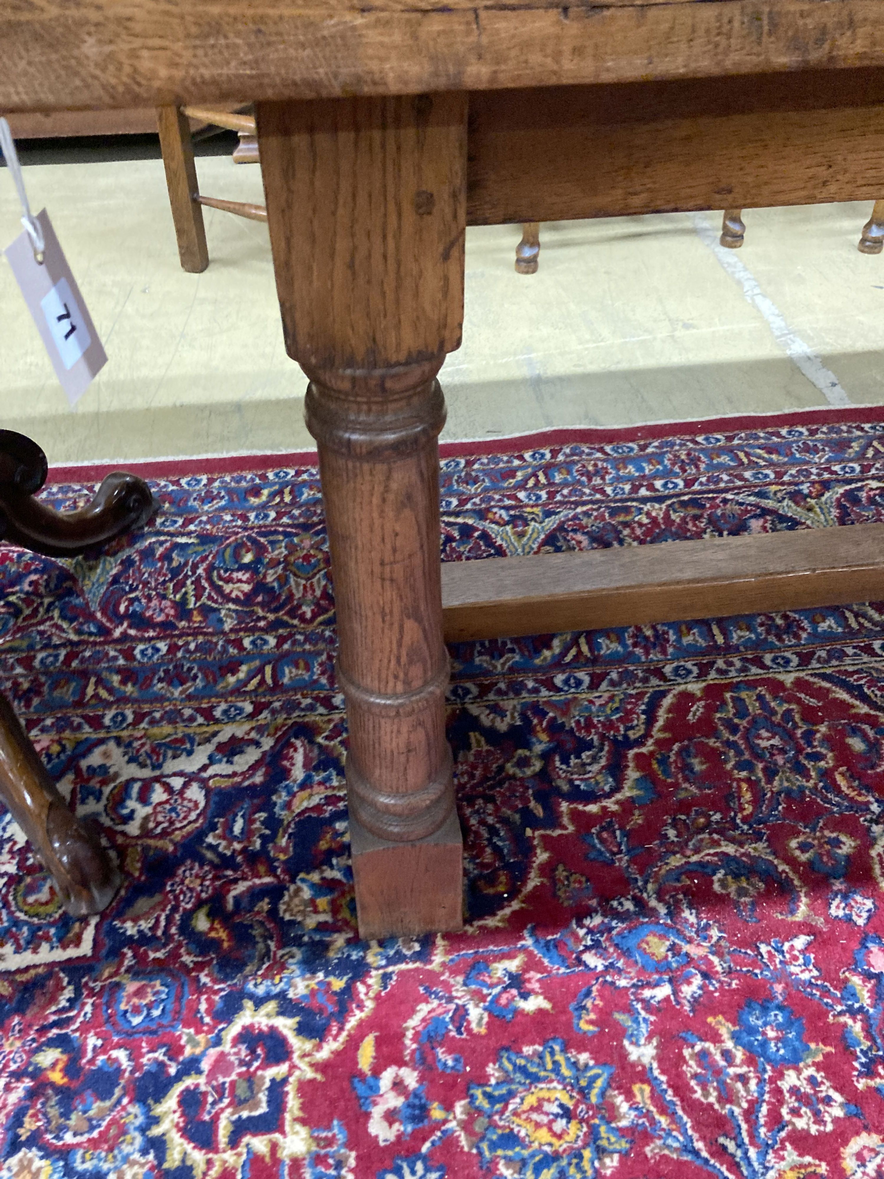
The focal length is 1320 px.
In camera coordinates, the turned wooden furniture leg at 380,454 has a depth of 0.95 m.
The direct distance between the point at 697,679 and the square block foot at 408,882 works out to 0.48 m.
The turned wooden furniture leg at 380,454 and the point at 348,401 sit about 0.04 m from each other.
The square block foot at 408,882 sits 1.21 m from the camera.
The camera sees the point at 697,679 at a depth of 1.52 m.
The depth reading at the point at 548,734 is 1.45 m.
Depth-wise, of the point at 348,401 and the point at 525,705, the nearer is the point at 348,401.
